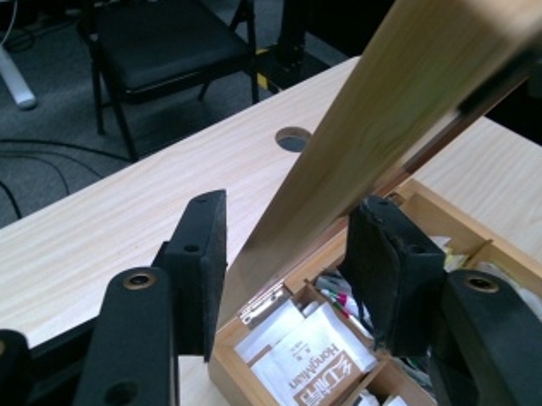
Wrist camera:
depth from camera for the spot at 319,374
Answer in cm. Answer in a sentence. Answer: Measured from the camera, the spot at 319,374 is 23.0 centimetres away.
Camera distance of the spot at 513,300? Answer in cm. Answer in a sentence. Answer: The distance between the lens and the spot at 513,300 is 6.5 centimetres.
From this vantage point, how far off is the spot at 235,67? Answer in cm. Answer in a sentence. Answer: Looking through the camera, the spot at 235,67 is about 104.2 centimetres away.
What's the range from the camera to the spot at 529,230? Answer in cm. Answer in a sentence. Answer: The camera is separated from the spot at 529,230 by 40.5 centimetres.
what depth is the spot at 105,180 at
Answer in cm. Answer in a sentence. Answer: The spot at 105,180 is at a depth of 40.1 centimetres.
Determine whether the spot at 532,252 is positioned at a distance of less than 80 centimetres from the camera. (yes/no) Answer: yes
